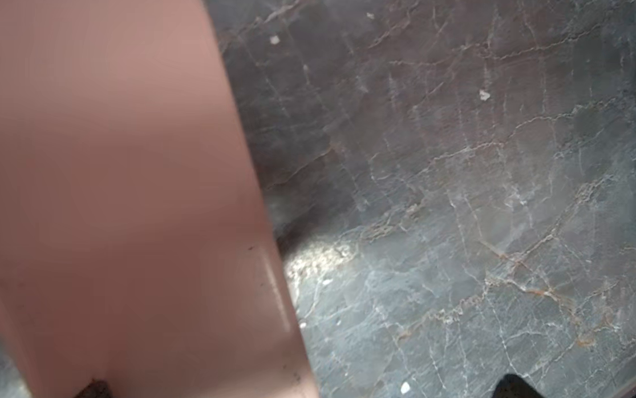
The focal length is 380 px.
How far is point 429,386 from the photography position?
0.607ft

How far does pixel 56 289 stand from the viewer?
0.294ft

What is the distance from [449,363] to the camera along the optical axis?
0.187m

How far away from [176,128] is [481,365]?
17.9 cm

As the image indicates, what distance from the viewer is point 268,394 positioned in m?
0.121

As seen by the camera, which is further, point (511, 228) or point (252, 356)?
point (511, 228)

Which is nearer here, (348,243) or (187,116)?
(187,116)

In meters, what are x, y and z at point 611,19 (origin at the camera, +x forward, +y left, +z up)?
(0.193, -0.146, 0.084)

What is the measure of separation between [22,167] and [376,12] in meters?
0.121

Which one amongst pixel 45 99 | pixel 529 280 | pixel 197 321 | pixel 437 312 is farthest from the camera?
pixel 529 280

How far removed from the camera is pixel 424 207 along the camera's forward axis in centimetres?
16.6

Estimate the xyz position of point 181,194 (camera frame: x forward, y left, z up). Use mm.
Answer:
(100, 36, 1)

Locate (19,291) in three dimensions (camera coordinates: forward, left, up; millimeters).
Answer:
(87, 69, -20)

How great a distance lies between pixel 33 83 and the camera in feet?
0.276

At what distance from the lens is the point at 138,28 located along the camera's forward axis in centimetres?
9.1

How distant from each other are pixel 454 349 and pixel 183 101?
16.1 cm

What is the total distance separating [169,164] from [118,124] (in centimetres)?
1.5

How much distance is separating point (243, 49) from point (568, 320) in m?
0.214

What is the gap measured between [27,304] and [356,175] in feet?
0.355

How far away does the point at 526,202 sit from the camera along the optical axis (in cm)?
19.0

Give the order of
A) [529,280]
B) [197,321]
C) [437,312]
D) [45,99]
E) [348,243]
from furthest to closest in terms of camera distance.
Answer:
[529,280]
[437,312]
[348,243]
[197,321]
[45,99]

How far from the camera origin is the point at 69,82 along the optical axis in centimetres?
8.7

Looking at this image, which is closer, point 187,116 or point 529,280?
point 187,116
